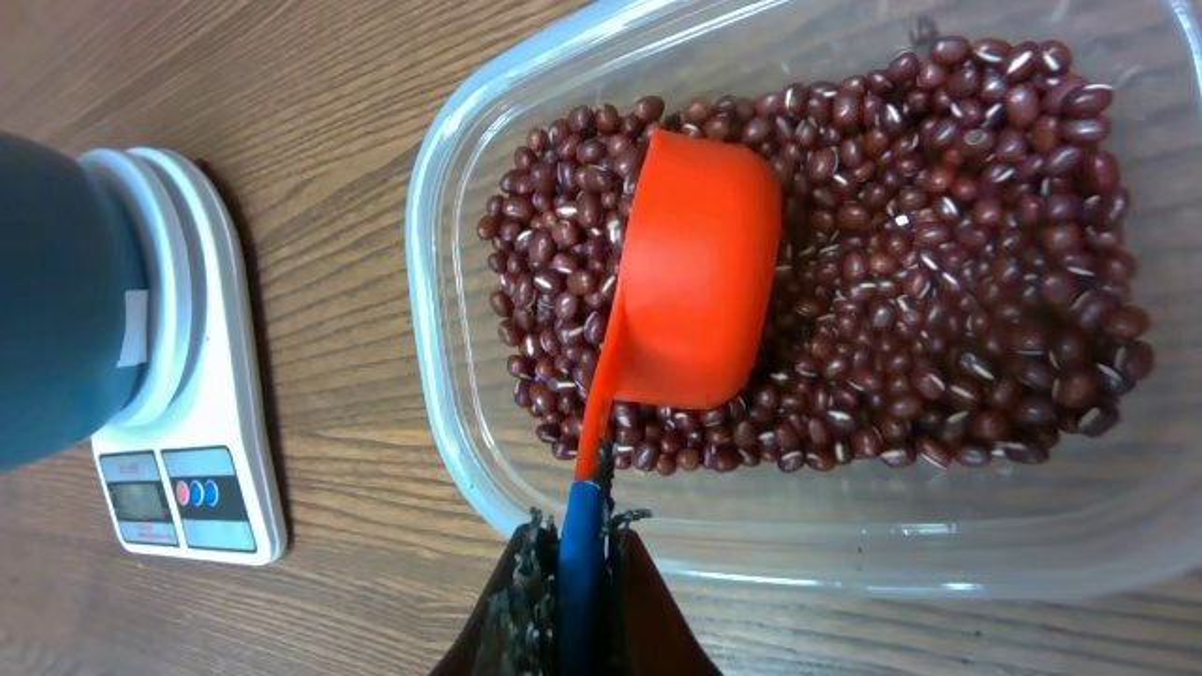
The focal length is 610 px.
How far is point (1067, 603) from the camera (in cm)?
14.9
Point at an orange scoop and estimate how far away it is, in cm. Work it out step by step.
Position in the image: (703, 228)
Endpoints: (615, 303), (760, 336)
Span in pixels = √((760 - 615)² + (336 - 303)²) = 149 px
True span ≈ 3.0 cm
Distance = focal length · true span / span in pixels = 610 · 3.0 / 149 = 12.3 cm
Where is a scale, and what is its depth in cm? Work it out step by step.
Position in the image: (181, 451)
Endpoints: (135, 149), (200, 558)
Span in pixels = √((200 - 135)² + (558 - 149)²) = 414 px
True span ≈ 21.2 cm
Distance = focal length · true span / span in pixels = 610 · 21.2 / 414 = 31.2 cm
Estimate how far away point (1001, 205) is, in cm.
12.8
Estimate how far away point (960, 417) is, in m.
0.126
